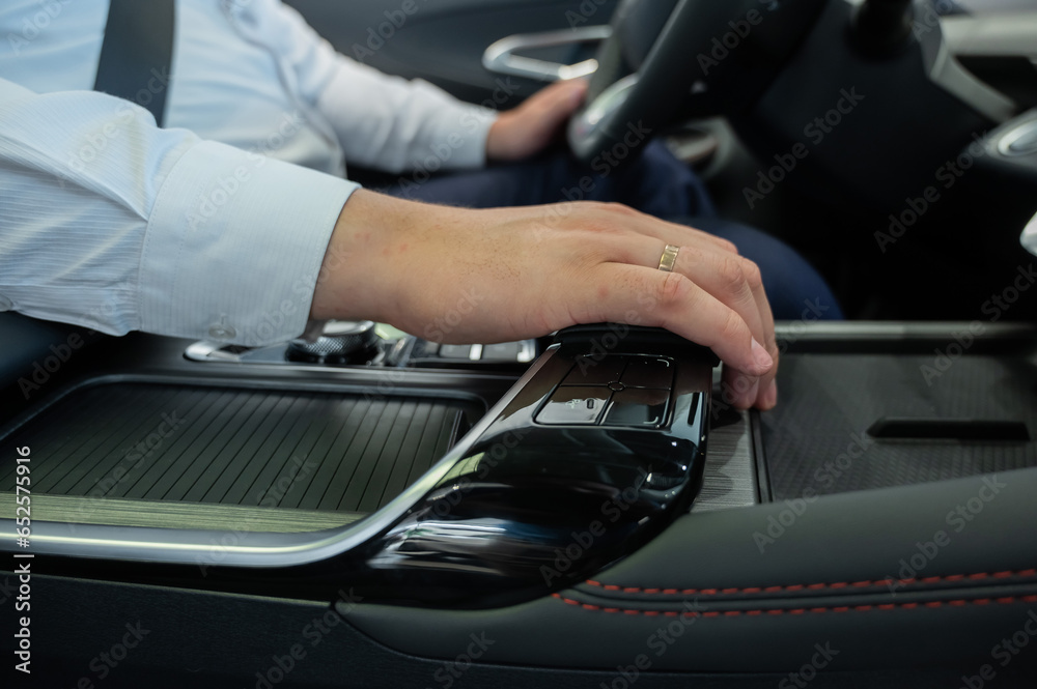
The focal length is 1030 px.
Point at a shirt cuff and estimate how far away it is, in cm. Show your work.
Pixel: (236, 246)
Endpoints: (160, 331), (305, 169)
Span in the image = √((305 − 160)² + (331 − 169)²) = 217 px
Real span ≈ 9.5 cm
Distance = focal length × real span ÷ span in the image = 1030 × 9.5 ÷ 217 = 45.1 cm
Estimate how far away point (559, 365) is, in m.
0.428
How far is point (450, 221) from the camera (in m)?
0.456
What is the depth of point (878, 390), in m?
0.537
